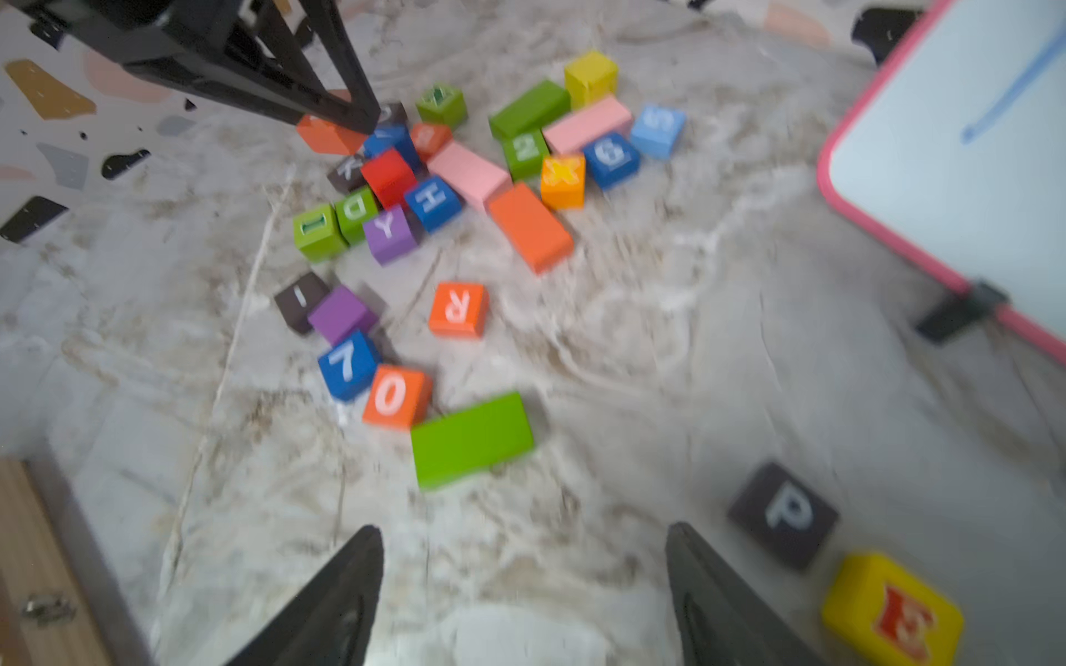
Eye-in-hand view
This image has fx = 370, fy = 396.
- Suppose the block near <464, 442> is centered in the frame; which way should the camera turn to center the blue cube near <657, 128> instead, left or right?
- Right
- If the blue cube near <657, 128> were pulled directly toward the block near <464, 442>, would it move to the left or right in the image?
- Left
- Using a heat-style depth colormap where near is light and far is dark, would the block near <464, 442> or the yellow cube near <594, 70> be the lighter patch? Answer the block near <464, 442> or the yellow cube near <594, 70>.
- The block
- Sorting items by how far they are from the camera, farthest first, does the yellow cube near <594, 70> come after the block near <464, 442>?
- No
